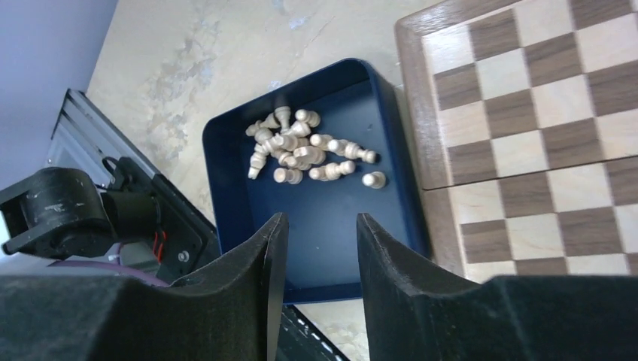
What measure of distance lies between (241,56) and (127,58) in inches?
8.80

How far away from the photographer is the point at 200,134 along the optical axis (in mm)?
406

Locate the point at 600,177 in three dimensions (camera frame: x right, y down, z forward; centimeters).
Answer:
(17.6, -0.6, 20.6)

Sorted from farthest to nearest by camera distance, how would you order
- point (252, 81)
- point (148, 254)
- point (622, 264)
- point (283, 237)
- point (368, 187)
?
point (148, 254)
point (252, 81)
point (368, 187)
point (622, 264)
point (283, 237)

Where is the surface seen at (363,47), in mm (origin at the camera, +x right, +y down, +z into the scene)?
(36, -131, 308)

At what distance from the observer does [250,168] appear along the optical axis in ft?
1.14

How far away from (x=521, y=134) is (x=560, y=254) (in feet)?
0.28

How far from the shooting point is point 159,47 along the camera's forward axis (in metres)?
0.44

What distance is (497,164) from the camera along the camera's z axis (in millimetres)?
233

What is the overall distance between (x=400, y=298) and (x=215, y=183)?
29.0 centimetres

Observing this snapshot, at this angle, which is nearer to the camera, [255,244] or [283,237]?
[255,244]

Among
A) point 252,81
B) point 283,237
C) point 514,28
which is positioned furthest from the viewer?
point 252,81

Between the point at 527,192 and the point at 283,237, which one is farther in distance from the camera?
the point at 527,192

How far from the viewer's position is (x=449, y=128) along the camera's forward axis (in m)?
0.25

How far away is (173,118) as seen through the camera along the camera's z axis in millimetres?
429

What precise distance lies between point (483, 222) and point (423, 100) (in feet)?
0.34

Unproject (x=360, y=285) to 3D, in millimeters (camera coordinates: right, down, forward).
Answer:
(31, 90, 295)

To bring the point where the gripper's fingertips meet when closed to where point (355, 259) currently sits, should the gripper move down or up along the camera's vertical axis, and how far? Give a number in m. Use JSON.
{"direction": "down", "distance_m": 0.054}

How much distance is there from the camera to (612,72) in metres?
0.20

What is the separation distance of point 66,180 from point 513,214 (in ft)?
1.32

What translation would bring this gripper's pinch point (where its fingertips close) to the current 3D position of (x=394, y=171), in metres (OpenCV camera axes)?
(0.052, -0.026, 0.086)

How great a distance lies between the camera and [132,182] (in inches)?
17.86

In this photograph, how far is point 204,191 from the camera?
0.40 meters

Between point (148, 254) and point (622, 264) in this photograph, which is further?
point (148, 254)

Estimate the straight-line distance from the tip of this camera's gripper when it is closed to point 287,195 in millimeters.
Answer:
198

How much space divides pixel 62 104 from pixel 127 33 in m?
0.19

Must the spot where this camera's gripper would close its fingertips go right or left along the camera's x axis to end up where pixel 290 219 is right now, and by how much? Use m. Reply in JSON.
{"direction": "left", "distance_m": 0.034}
